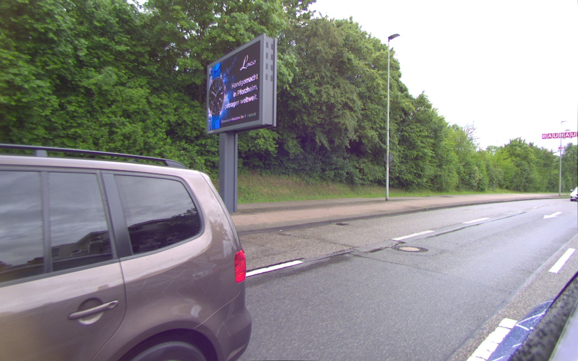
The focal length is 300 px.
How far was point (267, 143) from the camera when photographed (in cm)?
1799

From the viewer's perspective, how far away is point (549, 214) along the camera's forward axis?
47.0 feet

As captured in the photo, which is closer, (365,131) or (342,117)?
(342,117)

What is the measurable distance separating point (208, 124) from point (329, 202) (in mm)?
7781

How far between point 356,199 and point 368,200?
0.69m

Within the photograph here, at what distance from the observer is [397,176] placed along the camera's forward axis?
28293 millimetres

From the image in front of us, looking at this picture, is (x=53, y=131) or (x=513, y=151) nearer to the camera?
(x=53, y=131)

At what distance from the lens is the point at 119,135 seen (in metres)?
12.7

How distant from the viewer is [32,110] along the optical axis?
11.1 metres

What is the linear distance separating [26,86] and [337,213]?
451 inches

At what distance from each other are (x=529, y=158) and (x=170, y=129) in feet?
214

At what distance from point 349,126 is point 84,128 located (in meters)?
14.0

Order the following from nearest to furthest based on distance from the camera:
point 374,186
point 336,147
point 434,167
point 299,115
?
point 299,115
point 336,147
point 374,186
point 434,167

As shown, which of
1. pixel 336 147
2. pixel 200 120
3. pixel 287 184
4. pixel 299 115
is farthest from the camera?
pixel 336 147

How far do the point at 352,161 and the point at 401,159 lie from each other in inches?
221

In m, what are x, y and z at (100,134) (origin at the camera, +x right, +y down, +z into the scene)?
(-7.68, -1.71, 12.41)

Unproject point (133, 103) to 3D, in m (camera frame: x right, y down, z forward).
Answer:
(-6.75, -3.14, 13.32)

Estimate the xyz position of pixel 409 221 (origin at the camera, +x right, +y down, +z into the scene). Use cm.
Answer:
(466, 160, 1120)

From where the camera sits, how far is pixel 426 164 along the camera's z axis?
2891 centimetres

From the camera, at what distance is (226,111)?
1115cm

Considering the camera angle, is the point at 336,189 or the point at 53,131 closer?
the point at 53,131

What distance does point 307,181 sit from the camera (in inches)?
861

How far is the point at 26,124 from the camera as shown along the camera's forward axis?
10.9 m
